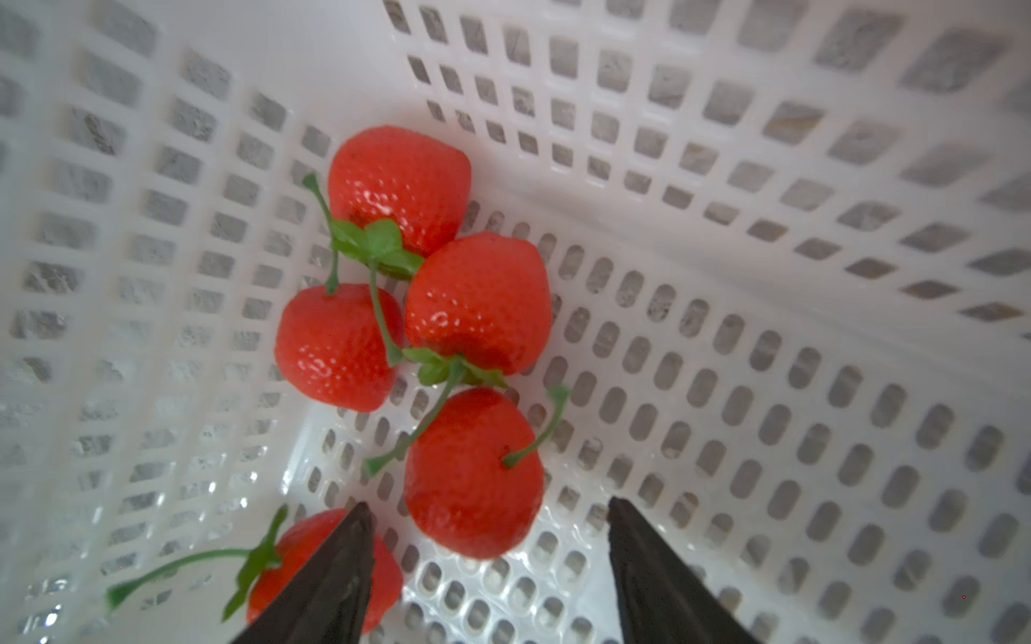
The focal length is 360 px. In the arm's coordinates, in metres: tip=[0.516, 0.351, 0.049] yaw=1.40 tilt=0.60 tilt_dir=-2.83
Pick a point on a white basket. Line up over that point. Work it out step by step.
White basket: at (757, 170)
Where the gripper would land: (497, 522)
Offset right in the picture ~ 0.059 m
Offset up in the picture ~ 0.079 m
Picture right, in the arm's axes = (cos(yaw), sin(yaw)) = (cos(1.40), sin(1.40)) = (0.170, 0.985)
Picture up, in the arm's axes = (-sin(yaw), cos(yaw)) = (-0.985, 0.170)
Move = offset right * picture right + offset up * picture up = 0.059 * (0.170, 0.985) + 0.079 * (-0.985, 0.170) = (-0.068, 0.072) m
New position = tip + move = (0.516, 0.351) + (-0.068, 0.072) = (0.448, 0.423) m
Length of the move = sqrt((-0.068)**2 + 0.072**2) = 0.099 m
Lined up to begin with (within 0.02 m)? 0.099 >= 0.02, so no
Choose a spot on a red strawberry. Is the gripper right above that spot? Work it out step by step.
Red strawberry: at (403, 177)
Where the gripper would land: (497, 522)
Offset right in the picture ~ -0.024 m
Offset up in the picture ~ 0.085 m
Picture right, in the arm's axes = (cos(yaw), sin(yaw)) = (cos(1.40), sin(1.40)) = (0.170, 0.985)
Picture up, in the arm's axes = (-sin(yaw), cos(yaw)) = (-0.985, 0.170)
Move = offset right * picture right + offset up * picture up = -0.024 * (0.170, 0.985) + 0.085 * (-0.985, 0.170) = (-0.088, -0.009) m
New position = tip + move = (0.516, 0.351) + (-0.088, -0.009) = (0.428, 0.342) m
Length of the move = sqrt((-0.088)**2 + (-0.009)**2) = 0.088 m
Lined up (within 0.02 m)? 0.088 >= 0.02, so no
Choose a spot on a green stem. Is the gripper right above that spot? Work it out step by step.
Green stem: at (456, 370)
Where the gripper would land: (497, 522)
Offset right in the picture ~ -0.009 m
Offset up in the picture ~ 0.038 m
Picture right, in the arm's axes = (cos(yaw), sin(yaw)) = (cos(1.40), sin(1.40)) = (0.170, 0.985)
Picture up, in the arm's axes = (-sin(yaw), cos(yaw)) = (-0.985, 0.170)
Move = offset right * picture right + offset up * picture up = -0.009 * (0.170, 0.985) + 0.038 * (-0.985, 0.170) = (-0.039, -0.002) m
New position = tip + move = (0.516, 0.351) + (-0.039, -0.002) = (0.477, 0.349) m
Length of the move = sqrt((-0.039)**2 + (-0.002)**2) = 0.039 m
Lined up (within 0.02 m)? 0.039 >= 0.02, so no
